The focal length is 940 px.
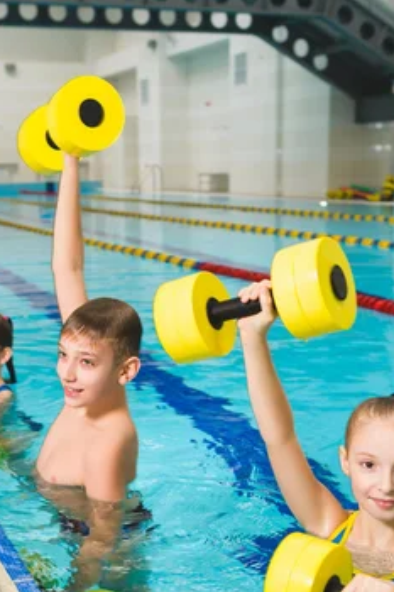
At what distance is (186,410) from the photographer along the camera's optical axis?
4.95m

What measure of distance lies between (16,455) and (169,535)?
44.9 inches

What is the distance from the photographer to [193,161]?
103 ft

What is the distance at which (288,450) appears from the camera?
2248mm

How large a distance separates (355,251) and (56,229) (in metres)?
8.30

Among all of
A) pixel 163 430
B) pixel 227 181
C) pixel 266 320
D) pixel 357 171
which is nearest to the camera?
pixel 266 320

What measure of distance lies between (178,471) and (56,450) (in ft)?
2.87

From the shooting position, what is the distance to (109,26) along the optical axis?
714 inches

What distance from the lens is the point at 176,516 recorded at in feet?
11.1

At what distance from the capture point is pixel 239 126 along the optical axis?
87.5 feet

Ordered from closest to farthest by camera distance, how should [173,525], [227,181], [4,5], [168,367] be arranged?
1. [173,525]
2. [168,367]
3. [4,5]
4. [227,181]

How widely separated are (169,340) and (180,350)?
36 mm

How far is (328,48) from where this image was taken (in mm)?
19972

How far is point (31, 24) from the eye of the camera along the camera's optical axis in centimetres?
1767

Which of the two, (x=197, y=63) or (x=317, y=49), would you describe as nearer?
(x=317, y=49)

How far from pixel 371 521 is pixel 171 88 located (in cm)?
2968

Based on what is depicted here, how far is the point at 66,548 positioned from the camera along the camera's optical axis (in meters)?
2.94

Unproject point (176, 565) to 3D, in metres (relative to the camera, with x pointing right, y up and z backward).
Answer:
(-0.06, -0.85, -2.92)

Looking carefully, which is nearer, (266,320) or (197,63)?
(266,320)

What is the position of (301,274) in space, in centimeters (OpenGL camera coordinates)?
(23, 5, -205)

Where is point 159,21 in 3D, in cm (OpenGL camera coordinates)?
(-71, 524, -1850)

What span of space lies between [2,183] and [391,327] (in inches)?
1108

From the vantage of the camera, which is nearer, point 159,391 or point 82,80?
point 82,80
